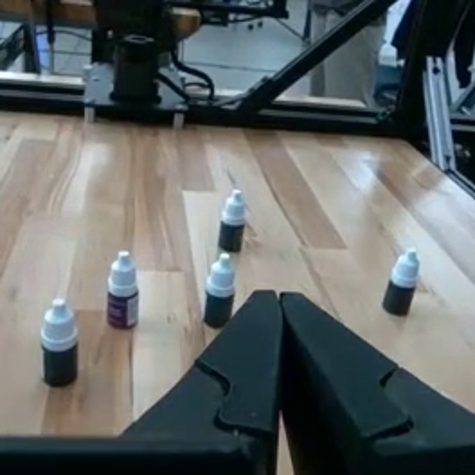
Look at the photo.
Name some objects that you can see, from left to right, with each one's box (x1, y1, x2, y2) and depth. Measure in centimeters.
- small dropper bottle: [41, 299, 77, 387]; 30.0 cm
- small dropper bottle: [106, 250, 139, 329]; 35.4 cm
- small dropper bottle: [203, 254, 236, 329]; 36.2 cm
- small dropper bottle: [218, 189, 246, 252]; 45.1 cm
- small dropper bottle: [381, 248, 419, 317]; 40.2 cm

